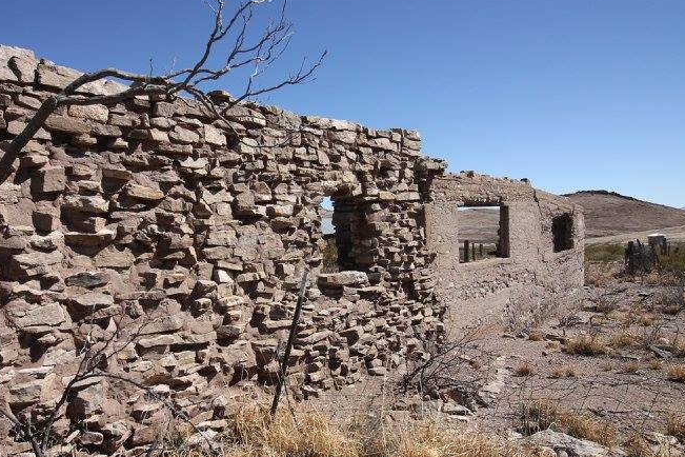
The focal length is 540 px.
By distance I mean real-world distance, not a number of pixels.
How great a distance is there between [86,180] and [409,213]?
15.1 ft

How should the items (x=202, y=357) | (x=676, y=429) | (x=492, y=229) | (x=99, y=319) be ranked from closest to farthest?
(x=99, y=319) → (x=202, y=357) → (x=676, y=429) → (x=492, y=229)

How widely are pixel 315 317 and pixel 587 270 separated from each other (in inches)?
821

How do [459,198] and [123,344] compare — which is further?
[459,198]

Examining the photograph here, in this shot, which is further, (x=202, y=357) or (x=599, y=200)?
(x=599, y=200)

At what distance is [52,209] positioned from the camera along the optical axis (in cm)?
362

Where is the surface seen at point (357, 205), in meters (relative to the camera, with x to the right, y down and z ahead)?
(0.17, -0.28, 7.03)

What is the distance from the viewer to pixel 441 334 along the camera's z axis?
8.00 meters

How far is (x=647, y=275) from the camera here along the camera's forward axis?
1994 cm

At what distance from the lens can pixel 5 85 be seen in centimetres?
344

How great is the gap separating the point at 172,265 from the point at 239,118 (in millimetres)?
1587

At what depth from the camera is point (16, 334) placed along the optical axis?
3391mm

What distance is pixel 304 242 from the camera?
587 centimetres

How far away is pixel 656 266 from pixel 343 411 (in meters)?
18.9

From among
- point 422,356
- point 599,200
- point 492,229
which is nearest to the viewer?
point 422,356

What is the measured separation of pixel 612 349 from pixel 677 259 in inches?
581

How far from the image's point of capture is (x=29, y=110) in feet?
11.6

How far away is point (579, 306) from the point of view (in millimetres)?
14732

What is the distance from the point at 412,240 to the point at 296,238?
2.24 meters

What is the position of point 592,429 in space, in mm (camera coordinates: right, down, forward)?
(2346, 1905, 5417)

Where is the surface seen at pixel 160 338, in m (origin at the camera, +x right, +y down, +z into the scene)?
(-1.49, 0.90, 4.28)

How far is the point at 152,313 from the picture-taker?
429 centimetres

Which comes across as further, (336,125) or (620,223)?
(620,223)
